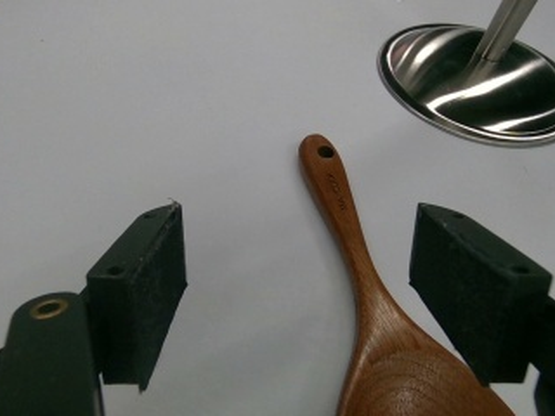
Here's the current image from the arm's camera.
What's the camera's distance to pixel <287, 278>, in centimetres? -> About 18.1 cm
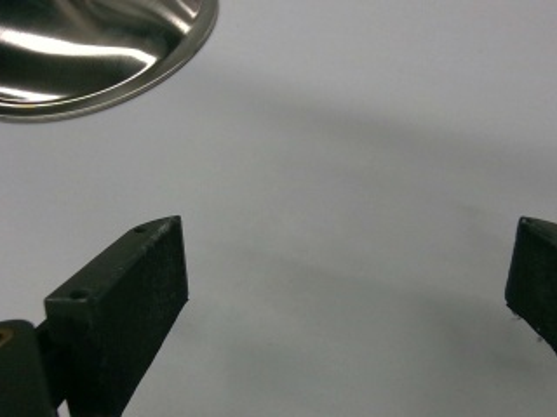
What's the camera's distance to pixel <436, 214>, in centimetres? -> About 12.9 cm
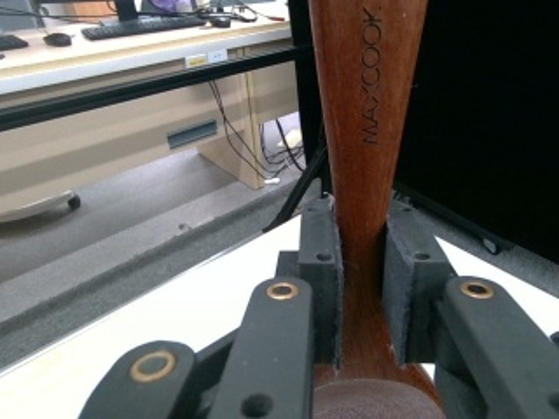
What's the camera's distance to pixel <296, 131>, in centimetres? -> About 214.3 cm
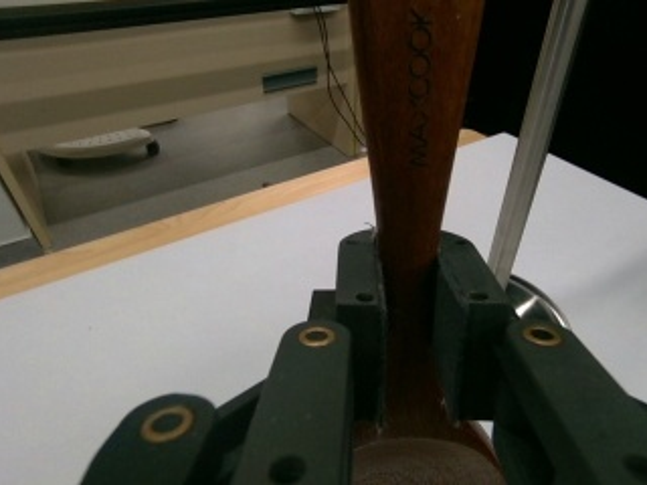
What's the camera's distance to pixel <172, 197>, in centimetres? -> About 168.3 cm
